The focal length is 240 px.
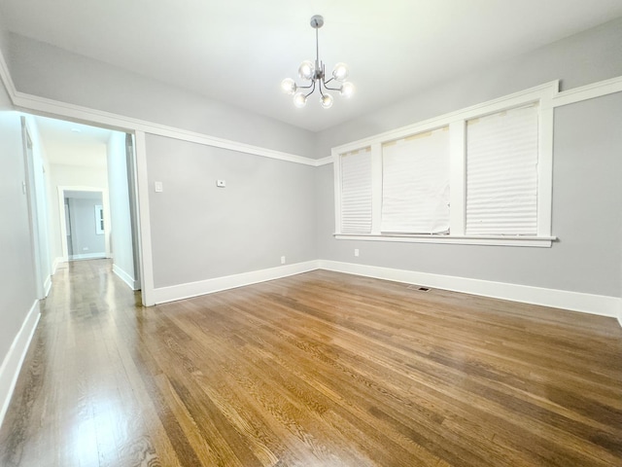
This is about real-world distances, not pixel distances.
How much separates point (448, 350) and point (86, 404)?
7.72 ft

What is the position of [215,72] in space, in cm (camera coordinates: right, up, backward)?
(-114, 192, -285)

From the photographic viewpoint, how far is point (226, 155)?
11.9 feet

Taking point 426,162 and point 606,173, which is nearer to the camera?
point 606,173

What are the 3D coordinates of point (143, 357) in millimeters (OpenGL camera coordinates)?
(-1266, -936, -1809)

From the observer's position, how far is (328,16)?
2098 millimetres

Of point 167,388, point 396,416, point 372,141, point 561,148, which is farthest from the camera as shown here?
point 372,141

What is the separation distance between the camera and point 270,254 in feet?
13.8

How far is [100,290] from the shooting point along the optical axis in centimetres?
382

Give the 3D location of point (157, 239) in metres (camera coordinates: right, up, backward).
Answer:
(-1.92, -0.08, -3.00)

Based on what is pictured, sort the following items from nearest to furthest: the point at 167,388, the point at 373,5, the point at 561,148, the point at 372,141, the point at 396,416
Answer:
1. the point at 396,416
2. the point at 167,388
3. the point at 373,5
4. the point at 561,148
5. the point at 372,141

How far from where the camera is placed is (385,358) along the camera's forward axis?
1.73 m

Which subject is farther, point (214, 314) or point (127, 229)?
point (127, 229)

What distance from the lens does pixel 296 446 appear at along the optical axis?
106cm

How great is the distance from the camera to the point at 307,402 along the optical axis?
133 cm

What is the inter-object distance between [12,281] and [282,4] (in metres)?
2.98

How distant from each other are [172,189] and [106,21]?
1.63 meters

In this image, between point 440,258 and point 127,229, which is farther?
point 127,229

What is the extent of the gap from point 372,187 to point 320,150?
58.4 inches

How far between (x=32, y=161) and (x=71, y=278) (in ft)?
8.14

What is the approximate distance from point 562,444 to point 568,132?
9.45ft

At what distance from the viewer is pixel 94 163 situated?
275 inches

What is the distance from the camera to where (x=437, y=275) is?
3406mm
